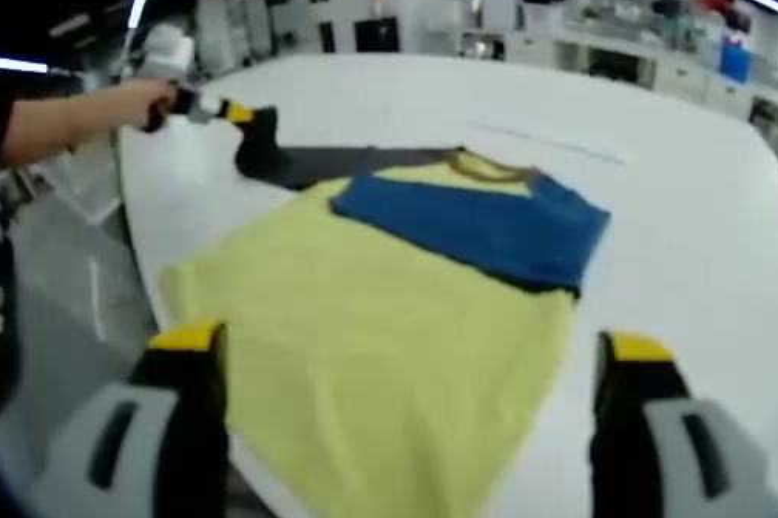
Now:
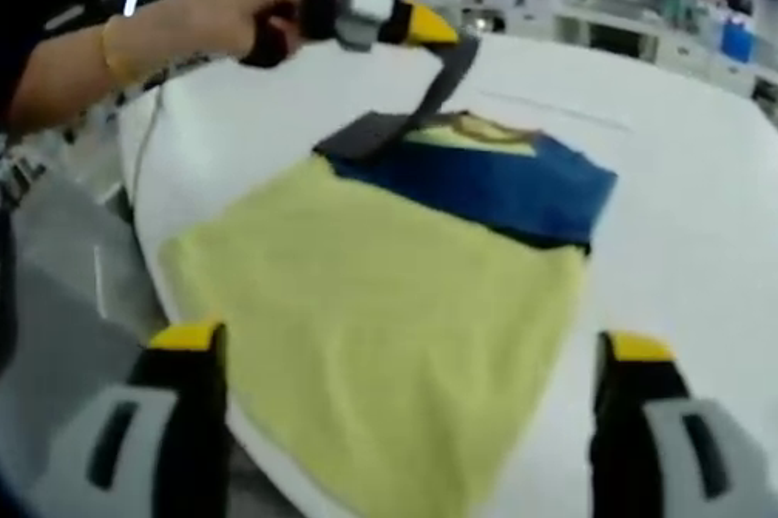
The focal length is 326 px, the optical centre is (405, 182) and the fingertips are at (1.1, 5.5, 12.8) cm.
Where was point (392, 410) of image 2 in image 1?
[382, 442]
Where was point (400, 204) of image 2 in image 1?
[393, 243]
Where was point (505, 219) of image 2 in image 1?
[497, 262]
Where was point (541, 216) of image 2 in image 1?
[532, 259]
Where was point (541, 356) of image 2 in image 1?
[528, 400]
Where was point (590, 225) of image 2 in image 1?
[581, 268]
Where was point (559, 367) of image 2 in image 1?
[545, 409]
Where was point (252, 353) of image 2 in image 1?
[249, 385]
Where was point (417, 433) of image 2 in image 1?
[406, 466]
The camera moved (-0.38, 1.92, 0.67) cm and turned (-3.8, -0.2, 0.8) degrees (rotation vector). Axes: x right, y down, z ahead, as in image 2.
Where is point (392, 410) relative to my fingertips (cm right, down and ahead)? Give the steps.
In image 1: (382, 442)
Lens distortion: too large to triangulate
Depth ≈ 15.9 cm
Right of the camera ≈ -0.7 cm
Down from the camera ≈ 13.6 cm
Offset = (right, down, depth) - fingertips = (-0.7, 13.6, 15.9) - (1.1, 5.5, 12.8) = (-1.8, 8.1, 3.1) cm
Is that point where the fingertips would close? no
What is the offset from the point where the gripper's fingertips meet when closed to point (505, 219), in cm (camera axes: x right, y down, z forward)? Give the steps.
In image 1: (497, 262)
Lens distortion: too large to triangulate
Depth ≈ 28.3 cm
Right of the camera ≈ 9.1 cm
Down from the camera ≈ 3.4 cm
Offset = (right, down, depth) - fingertips = (9.1, 3.4, 28.3) - (1.1, 5.5, 12.8) = (8.0, -2.1, 15.5) cm
Is that point where the fingertips would close? no
